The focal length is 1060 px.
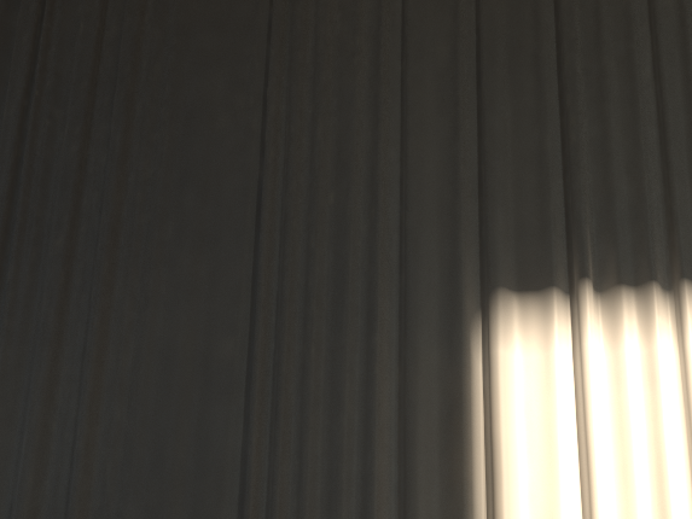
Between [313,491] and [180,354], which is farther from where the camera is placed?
[180,354]

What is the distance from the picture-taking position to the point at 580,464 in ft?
20.9

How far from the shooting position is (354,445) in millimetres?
6674

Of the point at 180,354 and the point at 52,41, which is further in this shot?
the point at 52,41

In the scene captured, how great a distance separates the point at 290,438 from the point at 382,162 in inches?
81.0

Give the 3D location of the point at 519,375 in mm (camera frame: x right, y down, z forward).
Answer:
(1103, 729, 6687)

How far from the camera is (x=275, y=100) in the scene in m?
7.99

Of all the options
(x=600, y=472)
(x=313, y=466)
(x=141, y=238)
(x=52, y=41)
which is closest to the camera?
(x=600, y=472)

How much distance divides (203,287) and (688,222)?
328 cm

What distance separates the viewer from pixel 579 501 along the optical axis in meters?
6.26

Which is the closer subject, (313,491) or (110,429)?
(313,491)

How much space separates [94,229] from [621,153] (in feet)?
12.2

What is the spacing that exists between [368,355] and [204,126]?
87.4 inches

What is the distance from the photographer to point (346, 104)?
7907mm

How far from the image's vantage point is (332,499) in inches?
256

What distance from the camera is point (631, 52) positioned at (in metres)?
7.65

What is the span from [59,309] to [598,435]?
12.3 ft

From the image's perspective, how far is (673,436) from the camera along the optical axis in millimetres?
6307

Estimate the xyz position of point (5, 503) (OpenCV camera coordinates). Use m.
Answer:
(-2.22, 1.59, 6.96)

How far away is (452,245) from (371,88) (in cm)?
144

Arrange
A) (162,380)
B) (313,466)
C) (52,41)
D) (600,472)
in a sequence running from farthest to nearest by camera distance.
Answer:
(52,41) → (162,380) → (313,466) → (600,472)

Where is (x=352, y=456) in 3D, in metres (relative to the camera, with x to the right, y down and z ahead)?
(0.03, 1.24, 6.63)

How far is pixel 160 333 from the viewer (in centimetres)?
731
